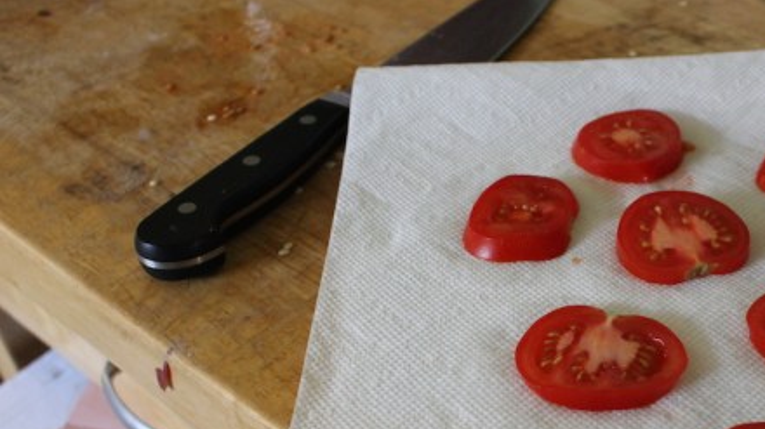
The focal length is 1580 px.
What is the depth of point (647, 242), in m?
0.59
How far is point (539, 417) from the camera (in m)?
0.54
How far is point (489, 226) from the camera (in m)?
0.59
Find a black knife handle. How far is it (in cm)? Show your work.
Location: (239, 191)
Edges: (143, 268), (346, 103)
Size in the image = √((346 − 143)² + (268 − 103)²) = 262 px
Real size ≈ 10.2 cm
Distance from the camera = focal length × real size ÷ size in the image = 1580 × 10.2 ÷ 262 = 61.5 cm
